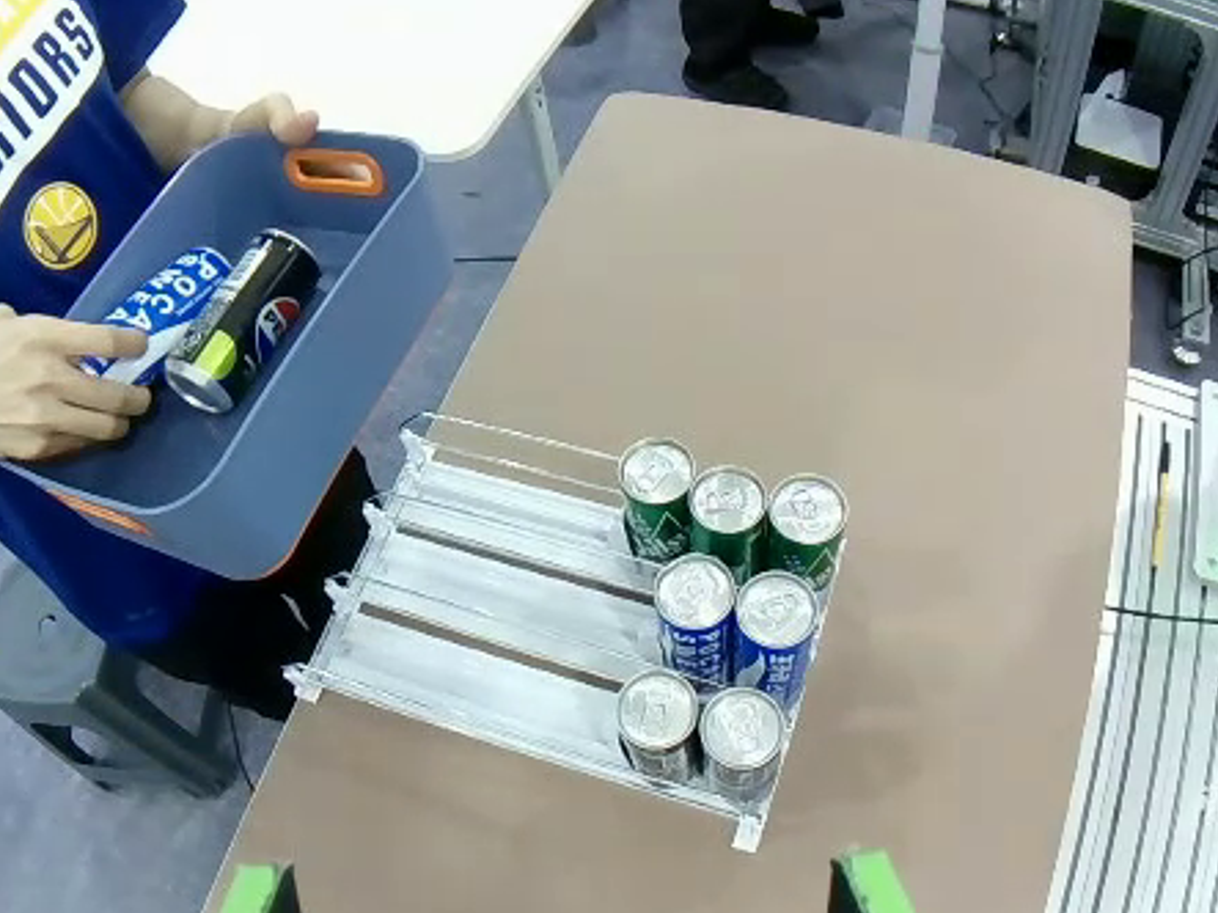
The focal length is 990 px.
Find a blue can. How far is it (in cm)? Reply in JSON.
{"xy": [773, 609], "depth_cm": 60.2}
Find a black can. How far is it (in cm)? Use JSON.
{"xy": [229, 342], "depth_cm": 56.2}
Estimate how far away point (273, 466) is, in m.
0.518
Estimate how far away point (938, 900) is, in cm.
64.5
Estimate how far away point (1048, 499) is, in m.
0.763
